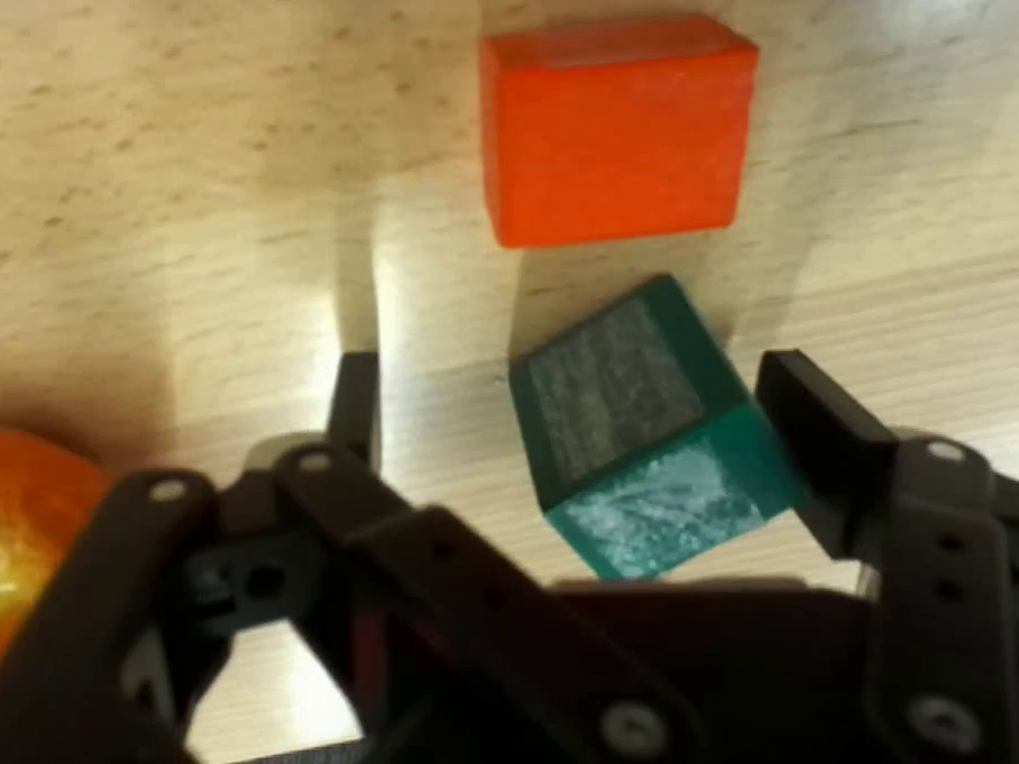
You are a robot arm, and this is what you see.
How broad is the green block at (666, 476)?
The green block at (666, 476) measures 3.6 centimetres across.
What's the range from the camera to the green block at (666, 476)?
The green block at (666, 476) sits 12.5 centimetres from the camera.
